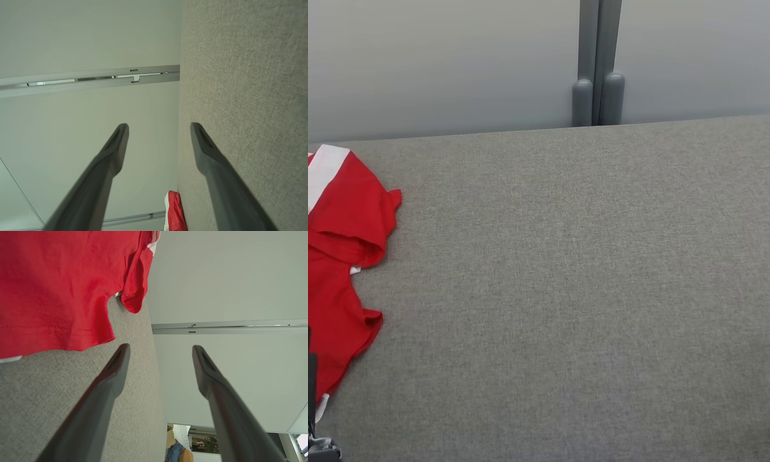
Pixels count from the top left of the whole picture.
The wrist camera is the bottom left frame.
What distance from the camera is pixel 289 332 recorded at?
0.637m

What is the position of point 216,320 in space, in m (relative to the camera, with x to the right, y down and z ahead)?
(0.269, -0.111, 0.666)

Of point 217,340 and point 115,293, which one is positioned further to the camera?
point 217,340

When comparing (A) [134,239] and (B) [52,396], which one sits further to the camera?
(A) [134,239]

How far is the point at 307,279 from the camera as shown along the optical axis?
20.08 inches

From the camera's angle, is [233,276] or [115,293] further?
[233,276]

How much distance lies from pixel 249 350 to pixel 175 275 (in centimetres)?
49.5

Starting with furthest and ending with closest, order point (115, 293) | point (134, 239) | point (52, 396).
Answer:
point (115, 293)
point (134, 239)
point (52, 396)

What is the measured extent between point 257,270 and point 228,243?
0.464 ft

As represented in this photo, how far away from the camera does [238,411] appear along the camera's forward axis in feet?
0.210

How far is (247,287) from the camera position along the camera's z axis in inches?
21.57

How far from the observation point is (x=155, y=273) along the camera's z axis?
0.583 m

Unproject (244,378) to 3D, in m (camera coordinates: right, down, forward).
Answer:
(0.486, 0.168, 0.831)

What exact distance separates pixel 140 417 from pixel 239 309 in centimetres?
55.1

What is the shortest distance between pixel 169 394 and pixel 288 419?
0.781 meters

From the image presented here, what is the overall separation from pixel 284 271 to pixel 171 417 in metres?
1.060

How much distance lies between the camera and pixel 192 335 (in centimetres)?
74.6

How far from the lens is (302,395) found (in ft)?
2.719

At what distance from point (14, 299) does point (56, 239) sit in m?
0.046

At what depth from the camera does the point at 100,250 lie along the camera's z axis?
0.470ft

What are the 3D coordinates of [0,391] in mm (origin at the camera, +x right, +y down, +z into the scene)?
(-95, 28, 93)

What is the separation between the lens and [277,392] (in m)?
0.846

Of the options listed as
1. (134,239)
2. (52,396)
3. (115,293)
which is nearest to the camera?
(52,396)
